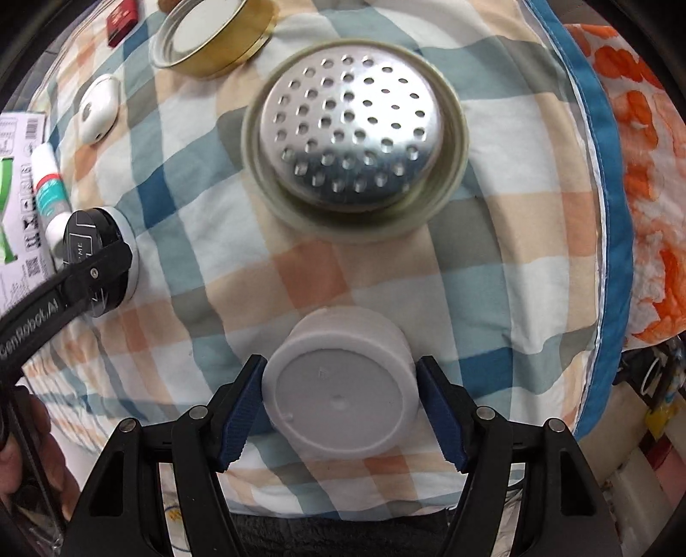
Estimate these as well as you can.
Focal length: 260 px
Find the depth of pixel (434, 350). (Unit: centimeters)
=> 12 cm
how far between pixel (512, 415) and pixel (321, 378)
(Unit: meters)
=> 0.12 m
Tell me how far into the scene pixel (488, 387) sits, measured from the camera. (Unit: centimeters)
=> 12 cm
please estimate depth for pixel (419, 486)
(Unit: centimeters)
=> 14 cm
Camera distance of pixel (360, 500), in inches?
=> 6 in
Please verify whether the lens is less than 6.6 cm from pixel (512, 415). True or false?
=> false
